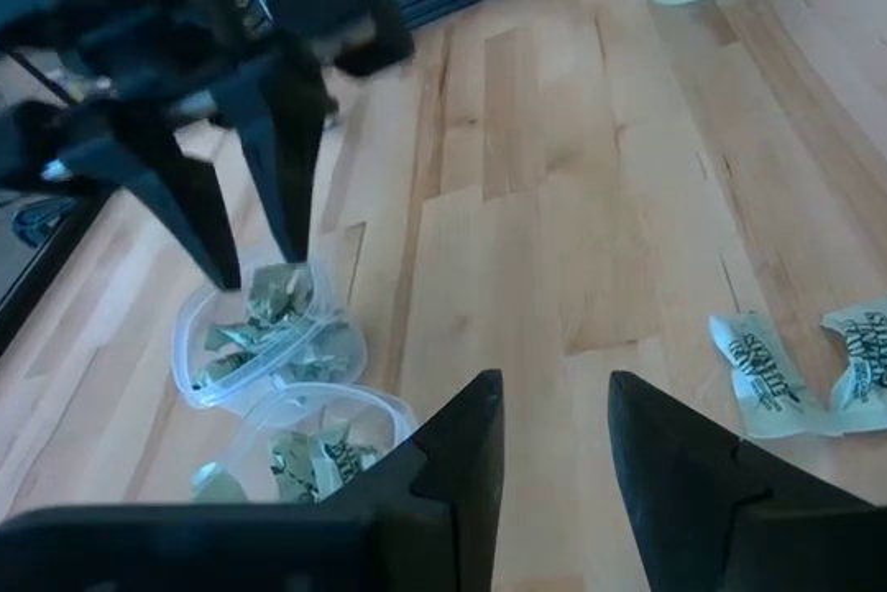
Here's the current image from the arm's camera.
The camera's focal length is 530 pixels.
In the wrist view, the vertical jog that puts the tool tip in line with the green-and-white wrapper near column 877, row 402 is 4.0 cm down.
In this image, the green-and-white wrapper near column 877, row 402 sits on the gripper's right.
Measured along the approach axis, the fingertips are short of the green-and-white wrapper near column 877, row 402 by 6.4 cm.
